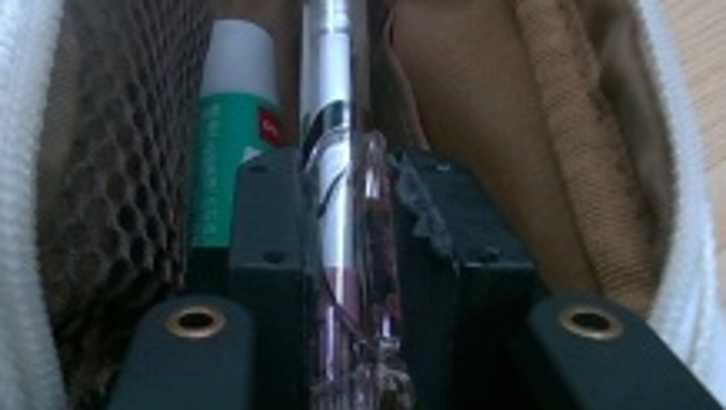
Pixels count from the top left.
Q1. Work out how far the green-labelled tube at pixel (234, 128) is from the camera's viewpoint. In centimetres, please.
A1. It's roughly 16.7cm from the lens.

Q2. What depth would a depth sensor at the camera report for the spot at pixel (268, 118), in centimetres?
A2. That's 17.4cm.

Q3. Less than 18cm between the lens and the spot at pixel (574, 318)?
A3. yes

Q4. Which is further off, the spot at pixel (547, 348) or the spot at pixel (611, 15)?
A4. The spot at pixel (611, 15) is the farther one.

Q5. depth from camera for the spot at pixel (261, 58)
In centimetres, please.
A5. It's roughly 18.3cm from the lens.

